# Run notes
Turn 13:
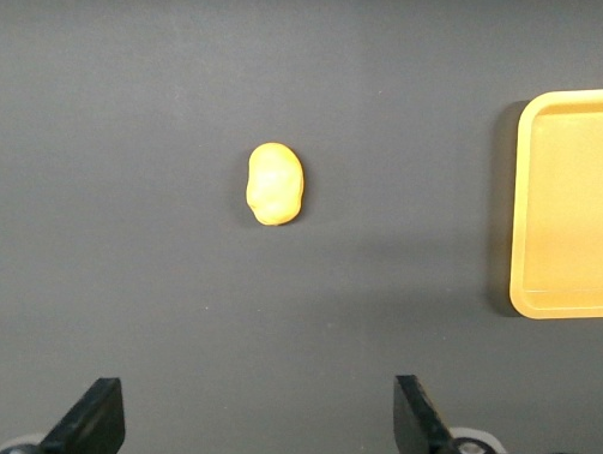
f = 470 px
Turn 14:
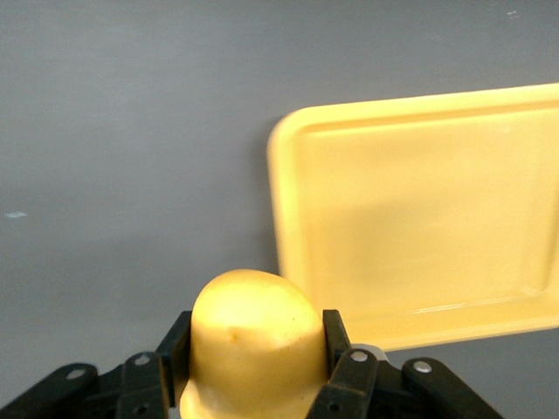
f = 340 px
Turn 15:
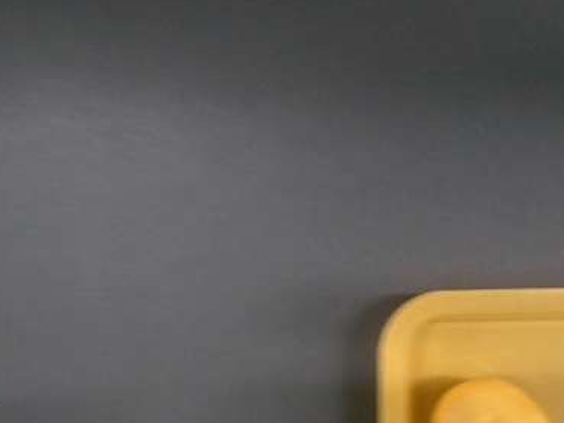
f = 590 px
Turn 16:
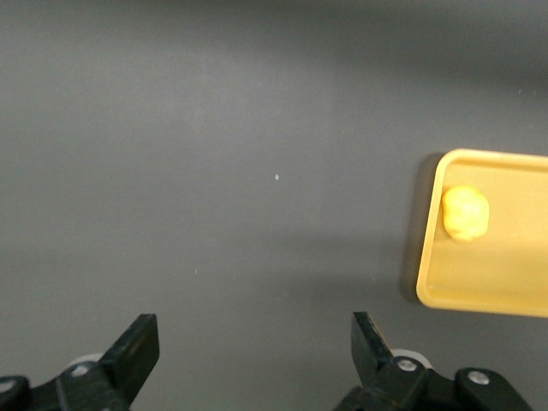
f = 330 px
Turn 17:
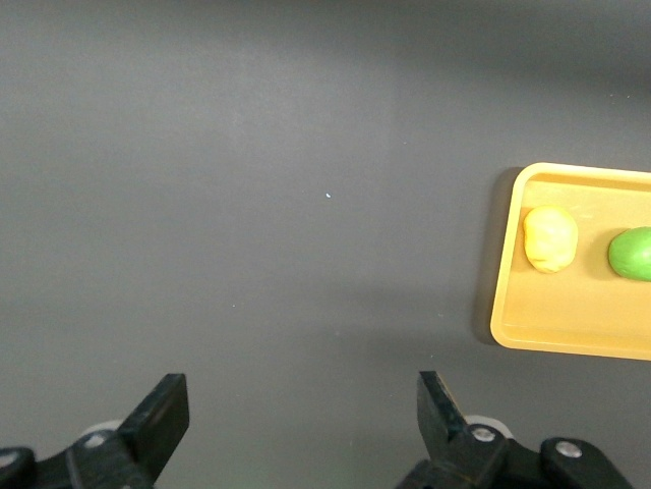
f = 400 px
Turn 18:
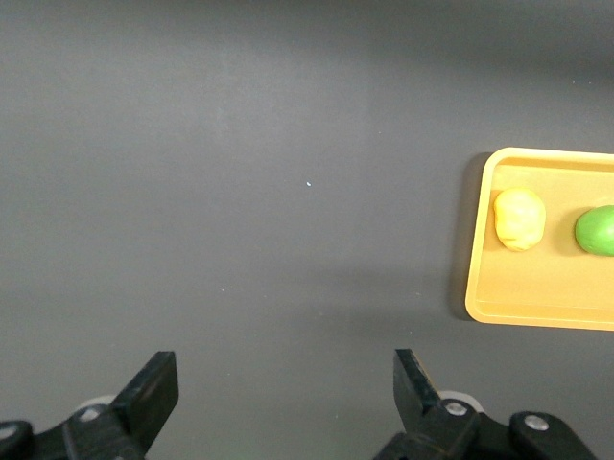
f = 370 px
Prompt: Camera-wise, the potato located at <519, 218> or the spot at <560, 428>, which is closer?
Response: Between the potato located at <519, 218> and the spot at <560, 428>, the one closer to the camera is the spot at <560, 428>.

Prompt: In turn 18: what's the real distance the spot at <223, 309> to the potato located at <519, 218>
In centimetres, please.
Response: The distance separating the spot at <223, 309> and the potato located at <519, 218> is roughly 46.7cm.

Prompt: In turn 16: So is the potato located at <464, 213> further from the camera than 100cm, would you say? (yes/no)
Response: no

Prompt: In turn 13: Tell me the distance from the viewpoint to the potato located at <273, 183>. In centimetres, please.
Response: The estimated depth of the potato located at <273, 183> from the camera is 51.9cm.

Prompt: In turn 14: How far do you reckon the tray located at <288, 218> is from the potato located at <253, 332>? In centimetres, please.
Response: The estimated distance from the potato located at <253, 332> to the tray located at <288, 218> is 19.4cm.

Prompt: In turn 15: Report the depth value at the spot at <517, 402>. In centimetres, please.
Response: From where the picture was taken, the spot at <517, 402> is about 33.7cm away.

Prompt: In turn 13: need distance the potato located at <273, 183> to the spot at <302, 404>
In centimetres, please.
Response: The real-world distance between the potato located at <273, 183> and the spot at <302, 404> is approximately 30.8cm.

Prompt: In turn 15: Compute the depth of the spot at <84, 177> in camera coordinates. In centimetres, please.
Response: The spot at <84, 177> lies at roughly 37.0cm from the camera.

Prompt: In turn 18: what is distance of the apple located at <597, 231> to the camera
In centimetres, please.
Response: Along the camera's viewing axis, the apple located at <597, 231> is 53.1cm out.

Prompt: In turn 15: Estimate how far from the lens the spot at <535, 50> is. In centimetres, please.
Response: In camera coordinates, the spot at <535, 50> has a depth of 36.7cm.

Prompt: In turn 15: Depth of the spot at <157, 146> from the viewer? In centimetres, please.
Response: The spot at <157, 146> sits 36.9cm from the camera.

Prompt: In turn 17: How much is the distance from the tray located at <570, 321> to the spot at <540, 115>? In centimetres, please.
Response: A string stretched from the tray located at <570, 321> to the spot at <540, 115> would measure 30.4cm.

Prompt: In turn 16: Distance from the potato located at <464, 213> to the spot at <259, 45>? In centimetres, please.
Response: The straight-line distance between the spot at <259, 45> and the potato located at <464, 213> is 41.8cm.

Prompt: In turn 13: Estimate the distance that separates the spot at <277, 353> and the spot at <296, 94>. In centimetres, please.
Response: The distance from the spot at <277, 353> to the spot at <296, 94> is 33.0cm.

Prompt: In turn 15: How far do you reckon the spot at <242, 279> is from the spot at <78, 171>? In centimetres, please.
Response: The spot at <242, 279> and the spot at <78, 171> sit about 12.2cm from each other.

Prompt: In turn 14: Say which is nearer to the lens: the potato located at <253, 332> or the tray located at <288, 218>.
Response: Between the tray located at <288, 218> and the potato located at <253, 332>, the nearer to the camera turns out to be the potato.

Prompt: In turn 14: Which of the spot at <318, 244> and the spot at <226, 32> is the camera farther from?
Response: For the spot at <318, 244> versus the spot at <226, 32>, the deeper object is the spot at <318, 244>.

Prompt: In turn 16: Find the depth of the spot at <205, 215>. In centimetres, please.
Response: Seen from the camera, the spot at <205, 215> lies at a depth of 56.3cm.

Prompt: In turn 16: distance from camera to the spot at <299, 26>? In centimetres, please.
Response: From where the picture was taken, the spot at <299, 26> is about 51.4cm away.

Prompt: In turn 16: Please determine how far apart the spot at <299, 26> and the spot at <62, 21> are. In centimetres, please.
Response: A straight line from the spot at <299, 26> to the spot at <62, 21> would be 36.9cm long.

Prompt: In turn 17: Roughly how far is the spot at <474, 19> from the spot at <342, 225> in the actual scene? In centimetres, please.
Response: The actual distance between the spot at <474, 19> and the spot at <342, 225> is close to 32.8cm.

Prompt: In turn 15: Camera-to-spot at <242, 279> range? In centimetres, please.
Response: The depth at the spot at <242, 279> is 36.9cm.

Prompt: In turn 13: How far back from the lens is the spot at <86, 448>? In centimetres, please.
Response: The distance between the lens and the spot at <86, 448> is 12.1cm.

